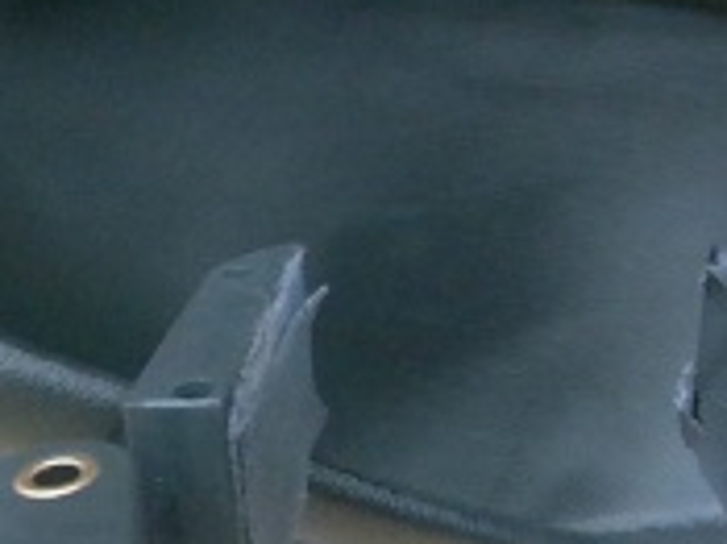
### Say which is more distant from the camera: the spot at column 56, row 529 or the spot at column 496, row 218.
the spot at column 496, row 218

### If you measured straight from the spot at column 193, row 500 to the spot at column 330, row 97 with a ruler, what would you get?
11.0 cm

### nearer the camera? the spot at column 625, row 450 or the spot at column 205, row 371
the spot at column 205, row 371

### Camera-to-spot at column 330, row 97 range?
17.5 cm

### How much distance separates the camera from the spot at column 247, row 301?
9.8 cm

